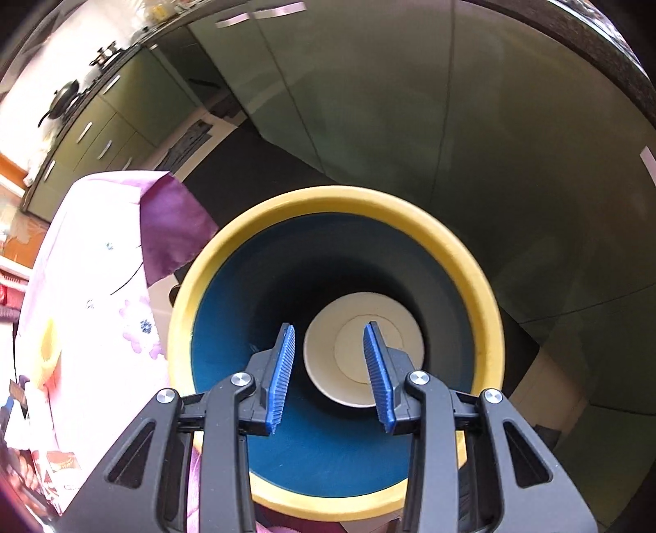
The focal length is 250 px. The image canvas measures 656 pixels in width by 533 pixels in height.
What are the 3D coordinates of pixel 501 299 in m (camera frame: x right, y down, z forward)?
(0.514, 0.084, 0.607)

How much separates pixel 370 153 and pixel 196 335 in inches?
21.78

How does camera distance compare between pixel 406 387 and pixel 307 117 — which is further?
pixel 307 117

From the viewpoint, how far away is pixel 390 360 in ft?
0.29

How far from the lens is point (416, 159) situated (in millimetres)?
449

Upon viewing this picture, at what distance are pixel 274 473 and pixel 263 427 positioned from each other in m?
0.12

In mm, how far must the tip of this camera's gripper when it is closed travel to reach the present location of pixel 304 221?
101

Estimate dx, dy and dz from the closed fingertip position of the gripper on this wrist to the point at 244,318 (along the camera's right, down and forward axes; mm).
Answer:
(-76, 8, 93)

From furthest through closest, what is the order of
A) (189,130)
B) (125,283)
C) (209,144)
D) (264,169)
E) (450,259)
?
(189,130) > (209,144) > (264,169) > (125,283) > (450,259)

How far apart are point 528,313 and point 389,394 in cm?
70.6

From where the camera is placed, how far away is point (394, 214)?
0.519ft

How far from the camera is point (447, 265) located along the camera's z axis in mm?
149

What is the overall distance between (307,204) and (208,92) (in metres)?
1.26

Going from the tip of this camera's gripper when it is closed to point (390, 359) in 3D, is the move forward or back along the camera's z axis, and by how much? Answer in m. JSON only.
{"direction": "back", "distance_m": 0.041}

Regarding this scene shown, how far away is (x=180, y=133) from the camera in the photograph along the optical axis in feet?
4.53

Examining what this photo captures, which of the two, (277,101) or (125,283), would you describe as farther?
(277,101)

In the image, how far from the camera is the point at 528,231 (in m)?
0.34

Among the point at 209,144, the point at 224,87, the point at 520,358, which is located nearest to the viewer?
the point at 520,358

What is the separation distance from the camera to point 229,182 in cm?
108.0

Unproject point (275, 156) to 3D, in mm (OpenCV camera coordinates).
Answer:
(-226, -516, 1043)

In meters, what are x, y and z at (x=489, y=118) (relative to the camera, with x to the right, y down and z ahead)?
(0.217, -0.201, 0.236)

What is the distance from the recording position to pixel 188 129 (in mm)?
1373

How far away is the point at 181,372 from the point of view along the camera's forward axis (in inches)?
6.24

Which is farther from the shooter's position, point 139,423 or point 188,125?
point 188,125

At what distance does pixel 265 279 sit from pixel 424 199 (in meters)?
0.48

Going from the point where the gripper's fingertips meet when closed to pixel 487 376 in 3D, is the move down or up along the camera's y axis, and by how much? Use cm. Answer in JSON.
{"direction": "down", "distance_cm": 2.6}

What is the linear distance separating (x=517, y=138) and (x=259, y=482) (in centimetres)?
44.5
